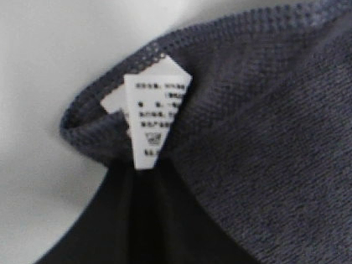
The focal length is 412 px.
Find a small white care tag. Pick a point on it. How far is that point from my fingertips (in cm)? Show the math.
Where the fingertips would meet: pixel (139, 190), depth ≈ 12.1 cm
Small white care tag: pixel (153, 117), depth ≈ 11.4 cm
Ahead = object depth - fingertip depth = 11.4 - 12.1 = -0.7 cm
Right of the fingertips ≈ 0.4 cm
Down from the fingertips ≈ -2.2 cm
Total distance = √(ahead² + right² + down²) = √((-0.7)² + 0.4² + (-2.2)²) = 2.3 cm
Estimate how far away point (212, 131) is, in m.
0.126
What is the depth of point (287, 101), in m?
0.128
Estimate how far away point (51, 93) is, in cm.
11.7
